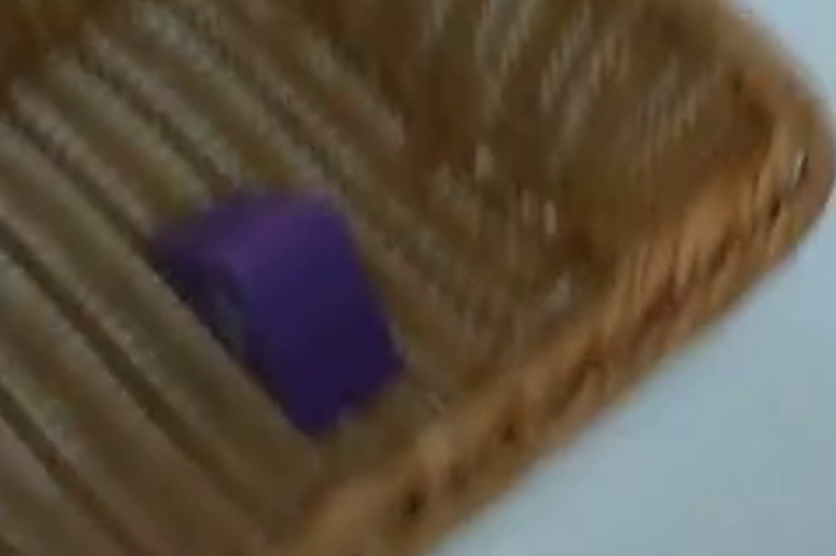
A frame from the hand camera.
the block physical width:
4.6 centimeters
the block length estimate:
6.9 centimeters
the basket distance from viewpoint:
51.9 centimeters
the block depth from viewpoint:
55.2 centimeters
